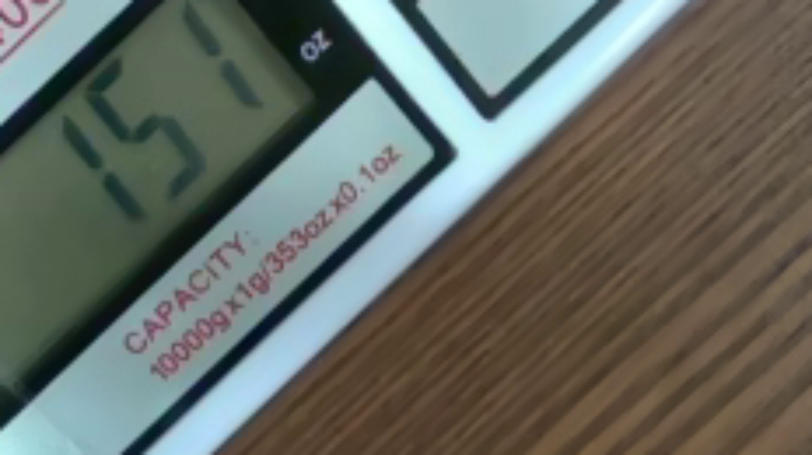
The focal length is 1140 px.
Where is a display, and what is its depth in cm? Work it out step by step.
Position in the image: (127, 155)
Opposite edges: (36, 124), (157, 250)
Size in the image = sqrt((157 - 36)**2 + (250 - 124)**2) = 175 px
Real size ~ 1.9 cm
Depth = focal length * real size / size in the image = 1140 * 1.9 / 175 = 12.4 cm
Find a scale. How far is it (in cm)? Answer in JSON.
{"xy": [43, 57], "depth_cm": 12.5}
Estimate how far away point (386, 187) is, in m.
0.138
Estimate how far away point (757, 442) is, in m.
0.169
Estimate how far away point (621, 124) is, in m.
0.158
